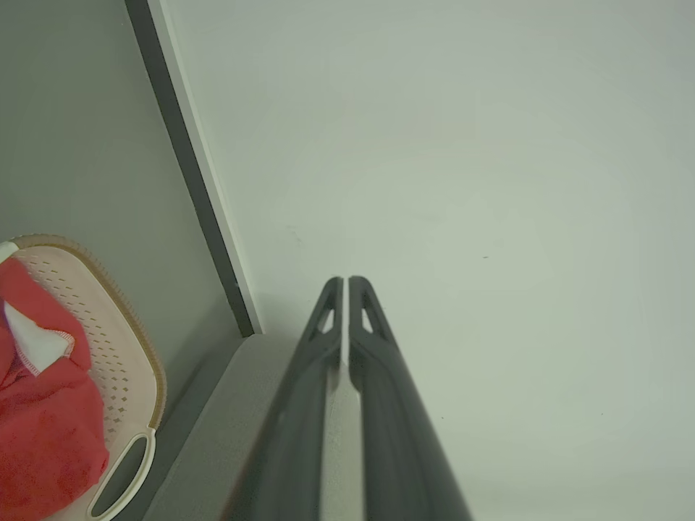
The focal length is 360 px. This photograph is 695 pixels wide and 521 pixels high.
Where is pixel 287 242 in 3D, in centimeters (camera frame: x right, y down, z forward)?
(-12.0, -3.5, 71.2)

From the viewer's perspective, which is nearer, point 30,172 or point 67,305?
point 67,305

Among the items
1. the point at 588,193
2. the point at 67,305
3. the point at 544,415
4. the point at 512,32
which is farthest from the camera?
the point at 544,415

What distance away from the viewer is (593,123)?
534mm

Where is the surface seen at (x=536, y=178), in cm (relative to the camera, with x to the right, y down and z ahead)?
(31.7, -13.8, 59.0)

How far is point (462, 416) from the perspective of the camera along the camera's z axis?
88.7 cm

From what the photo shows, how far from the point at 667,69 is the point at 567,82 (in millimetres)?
135

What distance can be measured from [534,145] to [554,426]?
0.677 metres

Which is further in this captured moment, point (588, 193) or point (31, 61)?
point (588, 193)

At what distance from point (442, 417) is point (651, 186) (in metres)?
0.669

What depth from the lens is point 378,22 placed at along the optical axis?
19.87 inches

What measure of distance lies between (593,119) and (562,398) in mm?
599

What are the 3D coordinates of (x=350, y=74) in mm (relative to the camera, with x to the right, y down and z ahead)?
(5, -285, 544)

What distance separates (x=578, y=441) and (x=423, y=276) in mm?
589

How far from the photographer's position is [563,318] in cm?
69.7

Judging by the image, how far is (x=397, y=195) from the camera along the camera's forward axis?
0.634m

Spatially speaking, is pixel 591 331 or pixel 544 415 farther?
pixel 544 415

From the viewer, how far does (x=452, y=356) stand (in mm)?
803

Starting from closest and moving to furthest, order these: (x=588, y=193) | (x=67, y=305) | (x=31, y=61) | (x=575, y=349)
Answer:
(x=67, y=305) < (x=31, y=61) < (x=588, y=193) < (x=575, y=349)

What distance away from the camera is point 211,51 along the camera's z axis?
54.7 centimetres

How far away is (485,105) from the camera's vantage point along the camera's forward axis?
0.545 m

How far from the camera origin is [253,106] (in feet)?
1.915

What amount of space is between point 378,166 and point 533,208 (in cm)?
28.2
